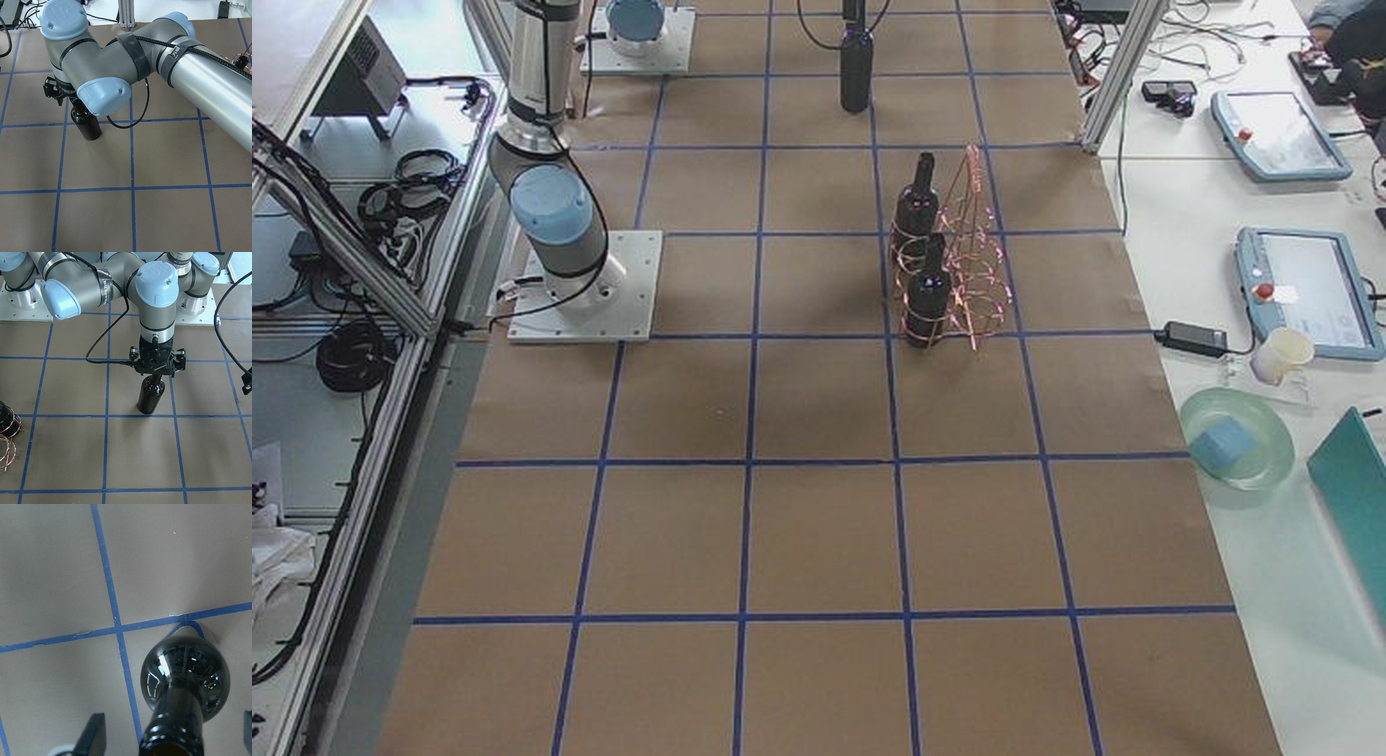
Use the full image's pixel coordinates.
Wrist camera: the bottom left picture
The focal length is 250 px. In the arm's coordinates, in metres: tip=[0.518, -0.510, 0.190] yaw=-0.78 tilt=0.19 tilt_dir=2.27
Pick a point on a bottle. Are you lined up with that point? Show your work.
Bottle: pixel (186, 676)
Spot straight below the gripper: (189, 658)
Error right in the picture ≈ 0.007 m
Error up in the picture ≈ 0.025 m (measured parallel to the ground, though from here the point appears below the landing spot)
Picture right, in the arm's axes = (cos(yaw), sin(yaw)) = (cos(-0.78), sin(-0.78)) = (0.711, -0.703)
Picture up, in the arm's axes = (-sin(yaw), cos(yaw)) = (0.703, 0.711)
Move = error right · picture right + error up · picture up = 0.007 · (0.711, -0.703) + 0.025 · (0.703, 0.711) = (0.023, 0.013) m
New position = tip + move = (0.518, -0.510) + (0.023, 0.013) = (0.541, -0.497) m
Length of the move = √(0.023² + 0.013²) = 0.026 m
Lined up (within 0.02 m)? 0.026 ≥ 0.02, so no
